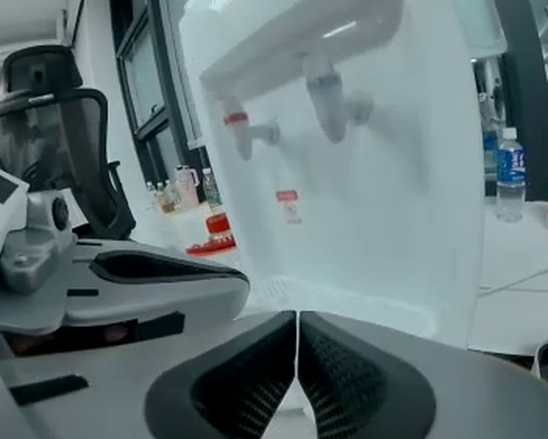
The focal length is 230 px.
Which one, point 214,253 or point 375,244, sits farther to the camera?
point 214,253

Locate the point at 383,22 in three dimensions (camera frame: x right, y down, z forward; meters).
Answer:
(0.074, -0.139, 0.123)

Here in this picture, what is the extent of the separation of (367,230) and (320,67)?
5.89 inches

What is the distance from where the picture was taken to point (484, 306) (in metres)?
0.374

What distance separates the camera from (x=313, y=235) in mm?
269

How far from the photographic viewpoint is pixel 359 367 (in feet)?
0.222

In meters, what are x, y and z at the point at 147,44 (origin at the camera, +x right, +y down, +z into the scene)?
(-1.019, -1.317, 1.465)

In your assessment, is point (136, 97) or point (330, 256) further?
point (136, 97)

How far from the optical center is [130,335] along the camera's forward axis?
0.319 ft

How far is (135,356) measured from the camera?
2.62 inches

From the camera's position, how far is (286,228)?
29.6 cm

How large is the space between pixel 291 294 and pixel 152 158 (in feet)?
7.290

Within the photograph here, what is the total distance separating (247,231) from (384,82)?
0.804 ft

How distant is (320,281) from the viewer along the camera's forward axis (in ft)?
0.950

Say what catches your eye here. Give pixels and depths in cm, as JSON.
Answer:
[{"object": "dispenser", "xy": [338, 166], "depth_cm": 21.3}]

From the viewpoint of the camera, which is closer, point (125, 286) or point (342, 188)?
point (125, 286)

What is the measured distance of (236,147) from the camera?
0.228 metres

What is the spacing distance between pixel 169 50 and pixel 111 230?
1166 mm
